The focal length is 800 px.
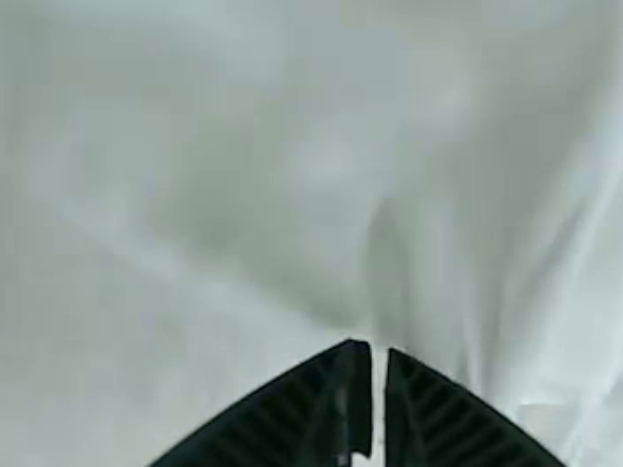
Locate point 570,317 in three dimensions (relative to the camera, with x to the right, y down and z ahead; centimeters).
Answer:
(4.8, 1.6, 14.4)

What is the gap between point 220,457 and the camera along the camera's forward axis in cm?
10.5

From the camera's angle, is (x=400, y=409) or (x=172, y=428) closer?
(x=400, y=409)

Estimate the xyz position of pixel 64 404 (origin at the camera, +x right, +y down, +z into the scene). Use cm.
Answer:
(-5.1, 3.6, 17.5)

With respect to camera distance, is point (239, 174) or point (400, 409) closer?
point (400, 409)

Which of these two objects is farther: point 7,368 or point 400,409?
point 7,368

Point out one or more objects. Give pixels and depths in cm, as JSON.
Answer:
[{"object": "white shirt", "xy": [503, 149], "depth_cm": 13.7}]

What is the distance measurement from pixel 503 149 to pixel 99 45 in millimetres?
71

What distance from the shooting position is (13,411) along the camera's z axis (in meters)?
0.178

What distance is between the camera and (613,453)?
0.152 metres

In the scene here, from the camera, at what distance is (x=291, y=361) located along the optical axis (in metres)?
0.163

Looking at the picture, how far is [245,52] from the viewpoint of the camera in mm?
138

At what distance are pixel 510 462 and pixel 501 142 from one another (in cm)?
5.9

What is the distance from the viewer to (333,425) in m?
0.118

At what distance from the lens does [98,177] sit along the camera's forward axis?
15.2 cm

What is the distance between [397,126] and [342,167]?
0.041 feet

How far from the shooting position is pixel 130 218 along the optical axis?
6.09 inches
